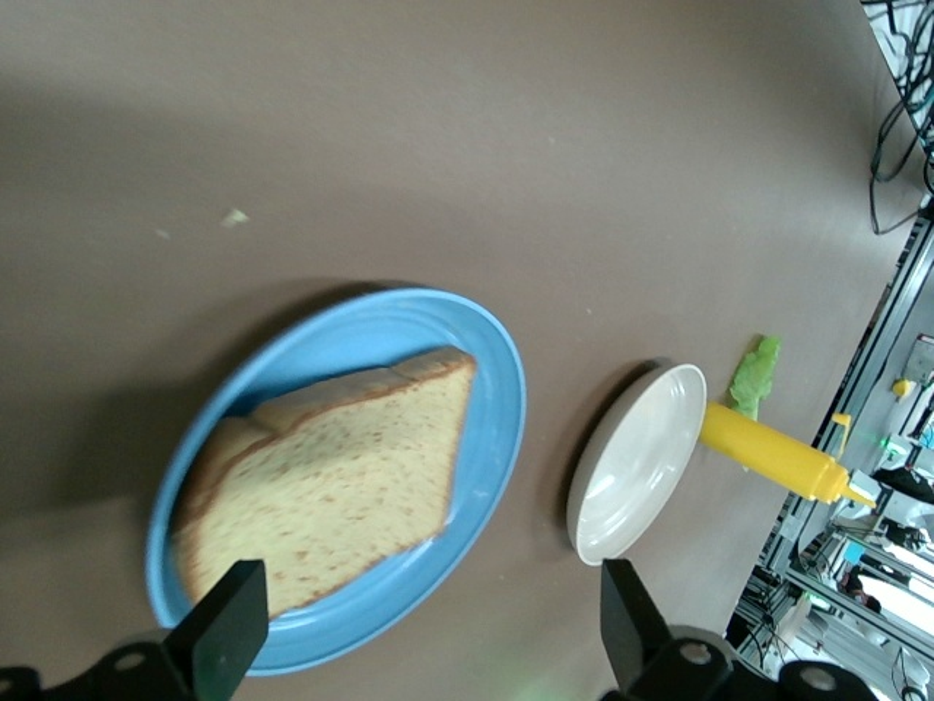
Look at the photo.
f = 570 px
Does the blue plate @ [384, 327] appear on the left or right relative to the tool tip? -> left
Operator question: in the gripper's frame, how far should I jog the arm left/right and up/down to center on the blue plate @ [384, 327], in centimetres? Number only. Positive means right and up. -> -3.0, 6.7
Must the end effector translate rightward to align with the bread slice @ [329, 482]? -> No
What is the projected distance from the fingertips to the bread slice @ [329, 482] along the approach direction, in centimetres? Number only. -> 8.3
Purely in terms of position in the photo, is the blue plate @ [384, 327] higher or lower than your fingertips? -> Higher
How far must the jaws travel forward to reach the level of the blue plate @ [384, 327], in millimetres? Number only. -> 100
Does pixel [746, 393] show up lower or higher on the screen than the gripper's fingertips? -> Higher
